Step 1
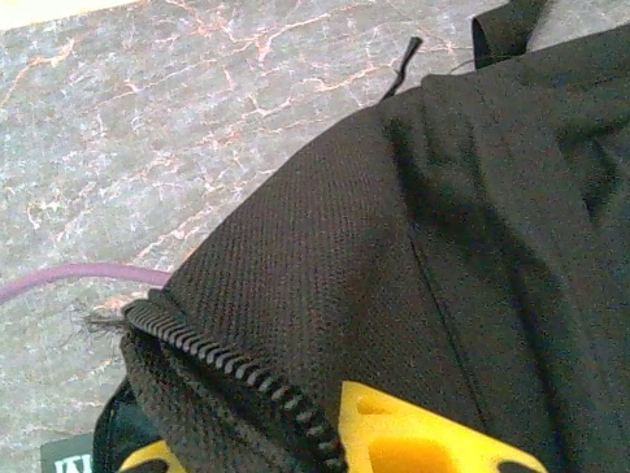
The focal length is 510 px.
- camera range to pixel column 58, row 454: 43 cm
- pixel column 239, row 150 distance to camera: 44 cm
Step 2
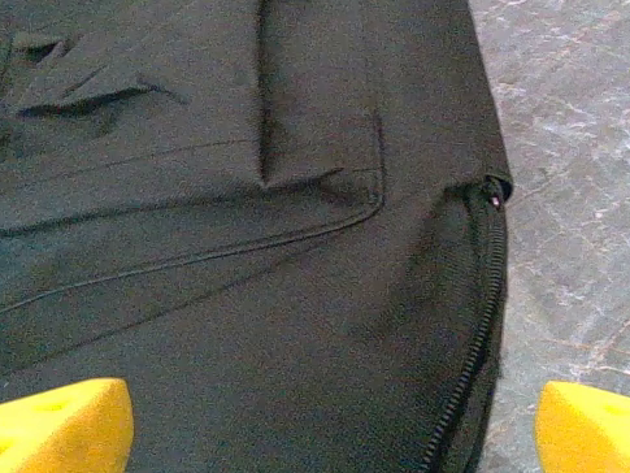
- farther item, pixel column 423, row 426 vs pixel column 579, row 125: Pixel column 579, row 125
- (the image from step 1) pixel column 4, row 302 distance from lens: 49 cm
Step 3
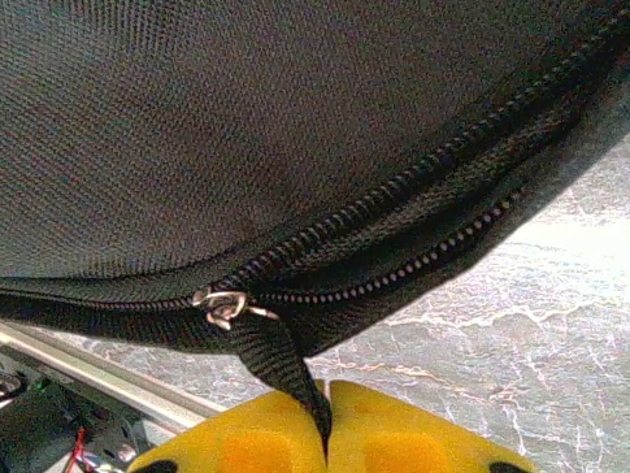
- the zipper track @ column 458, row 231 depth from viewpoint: 10 cm
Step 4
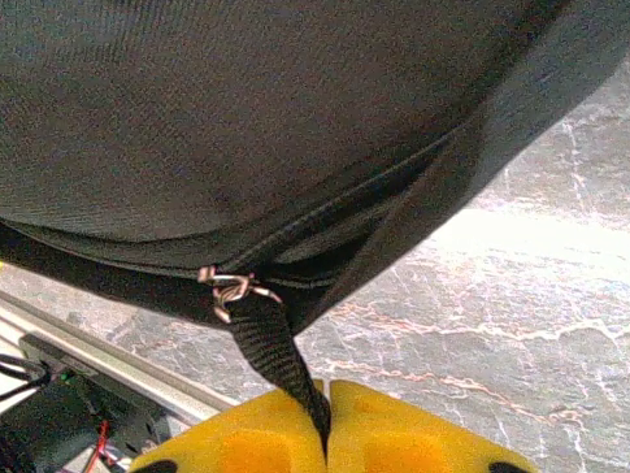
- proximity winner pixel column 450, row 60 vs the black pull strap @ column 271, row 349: The black pull strap @ column 271, row 349
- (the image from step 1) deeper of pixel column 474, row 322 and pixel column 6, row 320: Pixel column 6, row 320
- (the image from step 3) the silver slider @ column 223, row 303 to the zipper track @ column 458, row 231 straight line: 5 cm
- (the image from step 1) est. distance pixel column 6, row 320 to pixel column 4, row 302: 2 cm
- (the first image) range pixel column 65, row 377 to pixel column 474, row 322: 36 cm
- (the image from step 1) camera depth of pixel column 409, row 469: 7 cm
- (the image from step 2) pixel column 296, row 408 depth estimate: 22 cm
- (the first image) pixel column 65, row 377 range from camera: 45 cm
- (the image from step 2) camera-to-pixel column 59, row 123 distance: 28 cm
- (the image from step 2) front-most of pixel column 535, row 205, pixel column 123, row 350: Pixel column 123, row 350
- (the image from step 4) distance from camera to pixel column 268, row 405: 8 cm
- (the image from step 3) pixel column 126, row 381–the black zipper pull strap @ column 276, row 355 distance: 32 cm
